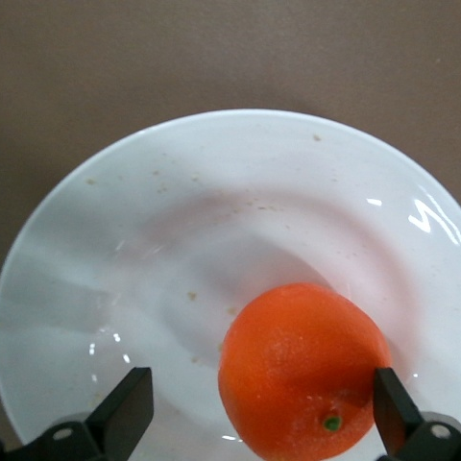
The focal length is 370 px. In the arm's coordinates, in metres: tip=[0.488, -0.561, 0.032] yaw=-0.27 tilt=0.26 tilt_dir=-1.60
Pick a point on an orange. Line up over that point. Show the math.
Orange: pixel (303, 371)
Spot straight below the gripper: (263, 375)
Gap right in the picture ≈ 0.015 m
Gap up in the picture ≈ 0.022 m
Picture right, in the arm's axes = (cos(yaw), sin(yaw)) = (cos(-0.27), sin(-0.27)) = (0.964, -0.267)
Picture up, in the arm's axes = (-sin(yaw), cos(yaw)) = (0.267, 0.964)
Move = gap right × picture right + gap up × picture up = 0.015 × (0.964, -0.267) + 0.022 × (0.267, 0.964) = (0.020, 0.017) m
Target = tip + move = (0.488, -0.561) + (0.020, 0.017) = (0.508, -0.544) m
Length of the move = √(0.020² + 0.017²) = 0.026 m
Lined up already (within 0.02 m)? 0.026 ≥ 0.02, so no
